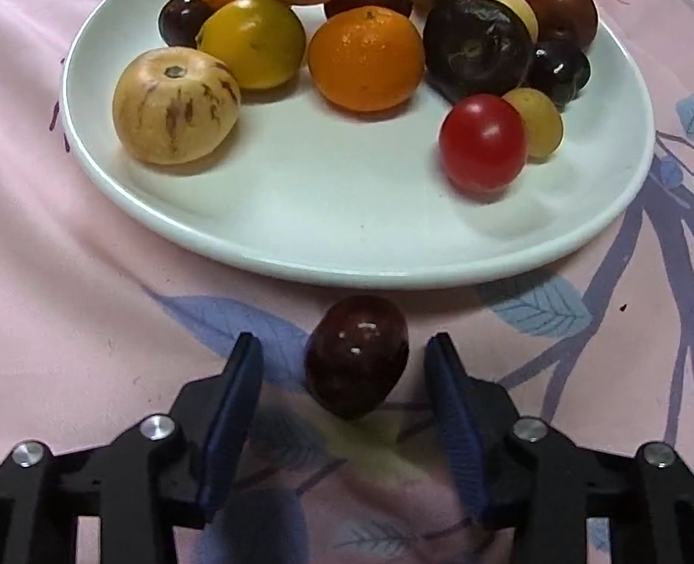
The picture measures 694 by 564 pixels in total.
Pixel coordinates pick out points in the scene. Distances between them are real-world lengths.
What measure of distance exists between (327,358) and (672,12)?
389 millimetres

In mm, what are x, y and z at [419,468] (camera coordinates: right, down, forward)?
(20, 51, 115)

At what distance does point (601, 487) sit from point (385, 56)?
0.478 ft

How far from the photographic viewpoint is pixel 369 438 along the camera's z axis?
11.9cm

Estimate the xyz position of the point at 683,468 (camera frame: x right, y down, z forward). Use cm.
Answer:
(6.2, 3.7, 6.1)

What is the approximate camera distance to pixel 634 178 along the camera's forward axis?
12.4 cm

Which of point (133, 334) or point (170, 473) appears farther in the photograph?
point (133, 334)

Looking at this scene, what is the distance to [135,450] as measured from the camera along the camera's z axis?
7.3 cm

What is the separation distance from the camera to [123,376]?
0.397 ft

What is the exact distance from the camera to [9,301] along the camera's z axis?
0.419 feet

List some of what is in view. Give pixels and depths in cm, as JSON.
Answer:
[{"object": "small red tomato", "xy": [482, 142], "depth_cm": 13.2}, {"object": "dark plum", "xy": [358, 366], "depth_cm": 10.7}, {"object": "striped yellow melon-like fruit", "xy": [176, 116], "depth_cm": 12.5}, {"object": "white plate", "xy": [343, 232], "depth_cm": 14.1}]

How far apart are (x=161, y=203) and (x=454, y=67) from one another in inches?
4.70

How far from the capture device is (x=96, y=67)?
14.9cm

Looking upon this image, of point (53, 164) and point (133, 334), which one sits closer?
point (133, 334)

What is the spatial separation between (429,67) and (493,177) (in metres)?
0.066

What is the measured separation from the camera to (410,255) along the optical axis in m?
0.135

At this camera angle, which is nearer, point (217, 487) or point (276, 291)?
point (217, 487)

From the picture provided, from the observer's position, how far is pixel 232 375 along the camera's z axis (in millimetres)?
101
